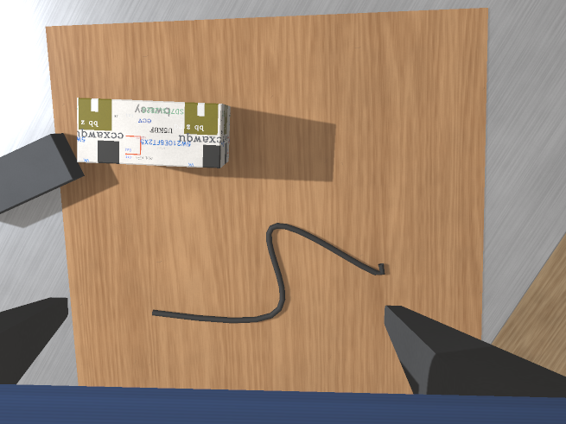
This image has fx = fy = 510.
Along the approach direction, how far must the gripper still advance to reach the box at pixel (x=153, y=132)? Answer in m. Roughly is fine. About 0.18 metres along the axis.
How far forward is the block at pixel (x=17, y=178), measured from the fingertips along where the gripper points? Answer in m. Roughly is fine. It's 0.22 metres.
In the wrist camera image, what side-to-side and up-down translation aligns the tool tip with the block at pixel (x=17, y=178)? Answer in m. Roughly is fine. Translate 0.16 metres left and 0.01 metres up.
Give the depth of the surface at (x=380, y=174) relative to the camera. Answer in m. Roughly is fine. 0.38 metres, roughly.
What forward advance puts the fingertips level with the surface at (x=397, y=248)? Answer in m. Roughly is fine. 0.24 metres ahead.
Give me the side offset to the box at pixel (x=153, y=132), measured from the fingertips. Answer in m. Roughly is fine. About 0.06 metres left.
